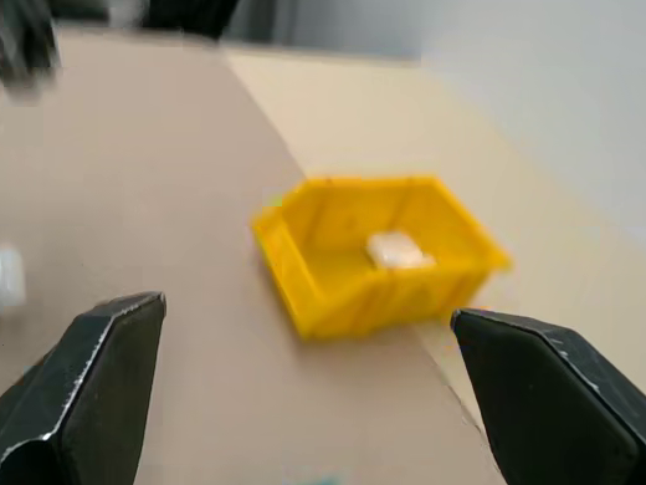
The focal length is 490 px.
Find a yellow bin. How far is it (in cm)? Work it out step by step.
Location: (313, 235)
Edges: (271, 272), (479, 226)
Apparent span = sqrt((479 - 271)**2 + (272 - 226)**2) = 213 px
Real span ~ 17.8 cm
Depth = focal length * real span / apparent span = 490 * 17.8 / 213 = 40.9 cm
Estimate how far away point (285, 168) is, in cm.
51.0
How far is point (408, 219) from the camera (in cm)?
45.8
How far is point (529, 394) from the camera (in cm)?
7.5
